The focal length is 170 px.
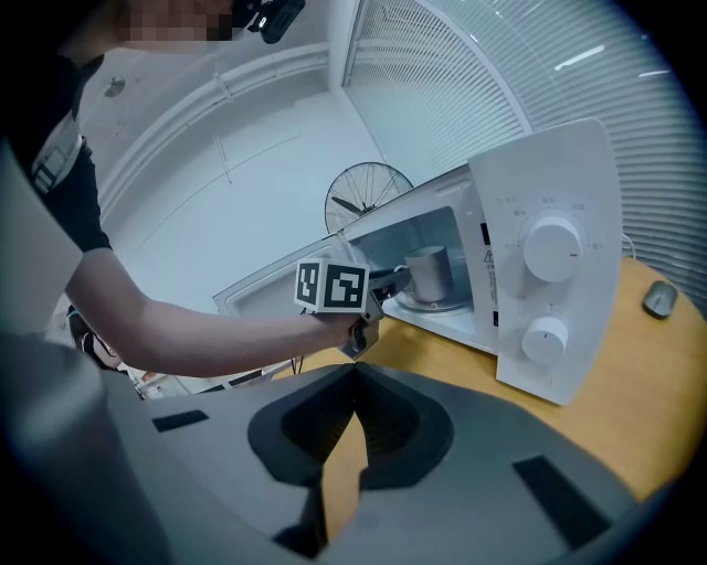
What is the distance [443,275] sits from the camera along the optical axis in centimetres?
29.2

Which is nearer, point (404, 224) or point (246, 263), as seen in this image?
point (404, 224)

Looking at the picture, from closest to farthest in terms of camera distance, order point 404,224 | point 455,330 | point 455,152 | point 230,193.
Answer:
point 455,330, point 404,224, point 455,152, point 230,193

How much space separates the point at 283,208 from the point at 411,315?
152.7 centimetres

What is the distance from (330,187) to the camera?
1.176 meters

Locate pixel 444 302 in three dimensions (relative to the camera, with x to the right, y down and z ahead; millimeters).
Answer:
(172, 41, 294)

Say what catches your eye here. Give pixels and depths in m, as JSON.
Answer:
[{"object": "cup", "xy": [430, 275], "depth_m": 0.293}]

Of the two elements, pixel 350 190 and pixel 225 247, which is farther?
pixel 225 247

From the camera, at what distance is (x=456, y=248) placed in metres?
0.439

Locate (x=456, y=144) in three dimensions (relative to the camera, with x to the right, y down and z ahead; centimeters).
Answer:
(50.0, -67.0, 59.9)

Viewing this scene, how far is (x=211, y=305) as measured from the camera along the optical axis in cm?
146.3

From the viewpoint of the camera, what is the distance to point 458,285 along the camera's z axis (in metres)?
0.326

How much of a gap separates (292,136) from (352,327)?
1.927 m

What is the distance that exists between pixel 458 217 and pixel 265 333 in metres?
0.260

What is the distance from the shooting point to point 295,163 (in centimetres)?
134.7

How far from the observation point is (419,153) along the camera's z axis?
866mm

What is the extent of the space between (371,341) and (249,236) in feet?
5.323

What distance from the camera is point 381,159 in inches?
49.29
